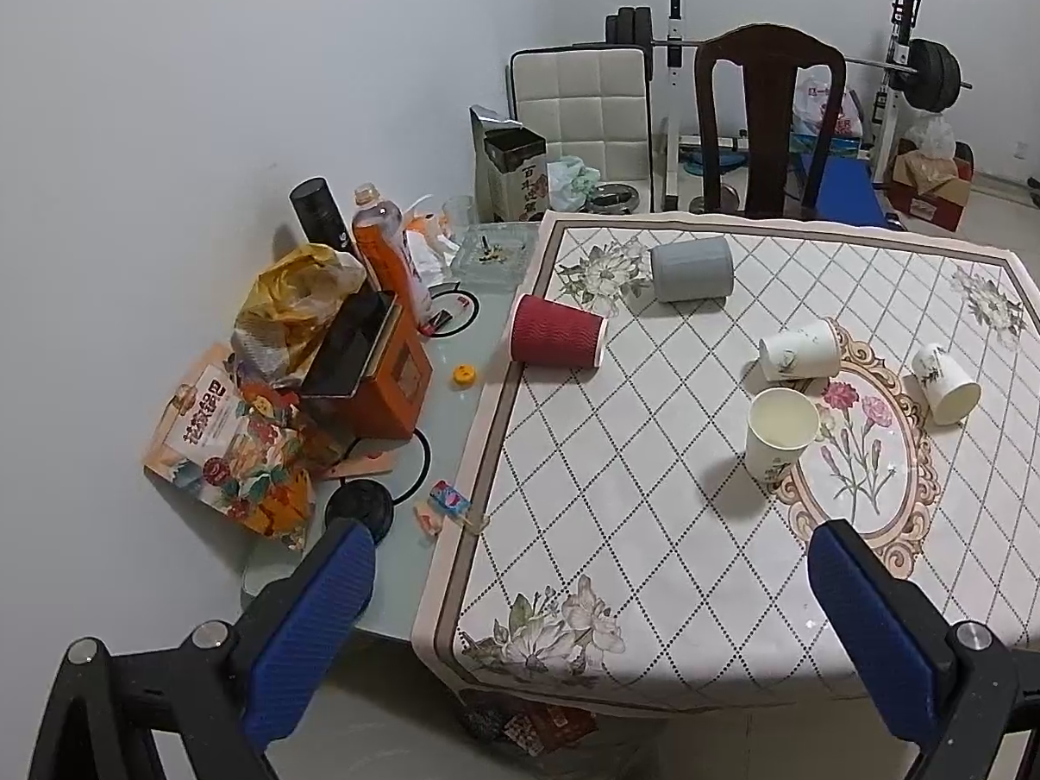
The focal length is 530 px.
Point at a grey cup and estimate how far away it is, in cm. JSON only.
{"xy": [696, 267], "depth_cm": 68.9}
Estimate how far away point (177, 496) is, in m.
0.436
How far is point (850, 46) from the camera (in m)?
1.938
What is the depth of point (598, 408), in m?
0.637
